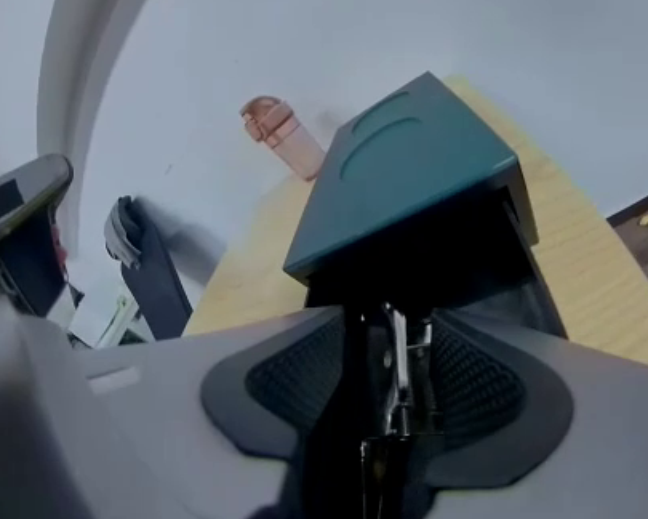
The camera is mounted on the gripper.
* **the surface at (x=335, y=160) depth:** 22 cm.
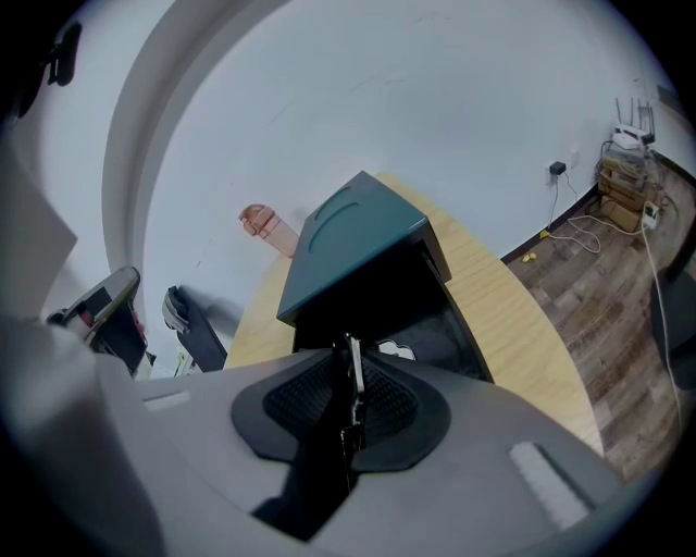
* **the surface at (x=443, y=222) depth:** 17 cm.
